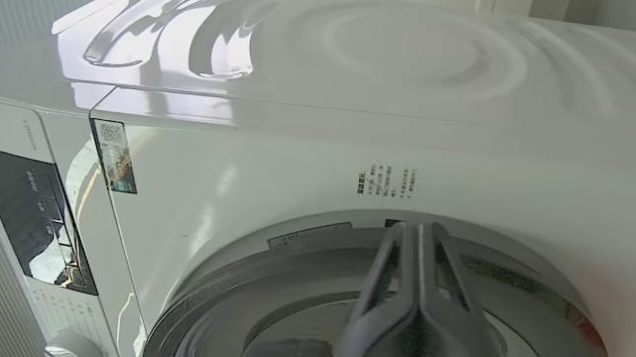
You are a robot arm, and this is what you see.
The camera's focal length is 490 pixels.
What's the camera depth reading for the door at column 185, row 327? Estimated at 470 millimeters.
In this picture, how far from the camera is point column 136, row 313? Close to 541 millimeters.
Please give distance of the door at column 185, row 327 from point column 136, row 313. Around 97 millimeters.
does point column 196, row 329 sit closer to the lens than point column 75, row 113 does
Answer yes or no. no
